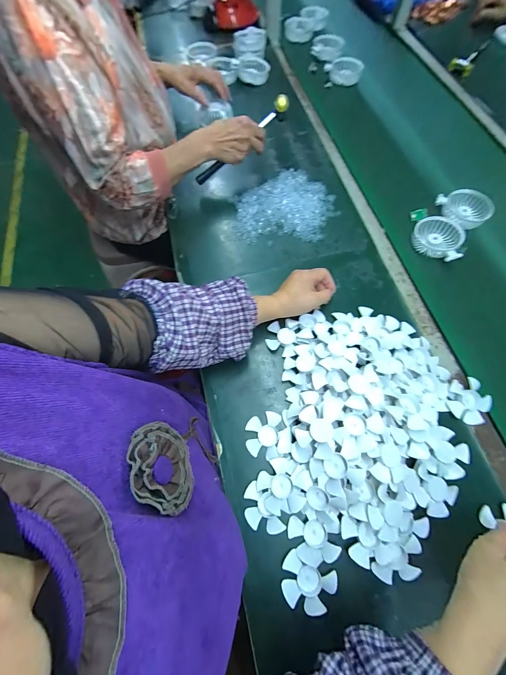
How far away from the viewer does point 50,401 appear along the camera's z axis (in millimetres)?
182

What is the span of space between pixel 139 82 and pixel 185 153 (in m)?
0.161

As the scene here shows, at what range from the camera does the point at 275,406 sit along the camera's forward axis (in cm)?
44.7

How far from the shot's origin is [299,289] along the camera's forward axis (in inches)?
18.19

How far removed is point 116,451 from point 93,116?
1.773ft

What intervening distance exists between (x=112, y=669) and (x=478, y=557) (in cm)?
33.5

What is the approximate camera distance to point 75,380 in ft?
0.661

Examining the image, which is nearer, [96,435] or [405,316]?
[96,435]

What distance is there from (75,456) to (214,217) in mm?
571

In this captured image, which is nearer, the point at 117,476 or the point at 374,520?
the point at 117,476

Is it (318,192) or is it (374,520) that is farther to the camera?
(318,192)

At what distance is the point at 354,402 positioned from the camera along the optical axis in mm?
400

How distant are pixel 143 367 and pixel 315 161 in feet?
2.150

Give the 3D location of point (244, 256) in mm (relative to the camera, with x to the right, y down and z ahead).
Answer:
(-18, -171, 570)

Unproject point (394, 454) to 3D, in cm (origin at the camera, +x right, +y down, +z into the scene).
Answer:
(19.7, 16.3, 37.8)

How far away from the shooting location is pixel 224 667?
212mm

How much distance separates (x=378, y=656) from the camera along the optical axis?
0.252m

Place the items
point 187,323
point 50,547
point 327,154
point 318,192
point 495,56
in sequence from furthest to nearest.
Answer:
point 495,56
point 327,154
point 318,192
point 187,323
point 50,547

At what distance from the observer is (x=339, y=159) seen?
2.254 ft

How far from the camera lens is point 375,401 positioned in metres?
0.406

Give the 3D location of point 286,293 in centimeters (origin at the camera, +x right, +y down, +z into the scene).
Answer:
(5.6, -7.4, 46.0)

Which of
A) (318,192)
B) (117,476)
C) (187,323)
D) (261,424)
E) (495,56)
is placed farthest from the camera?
(495,56)

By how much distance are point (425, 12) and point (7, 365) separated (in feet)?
5.581
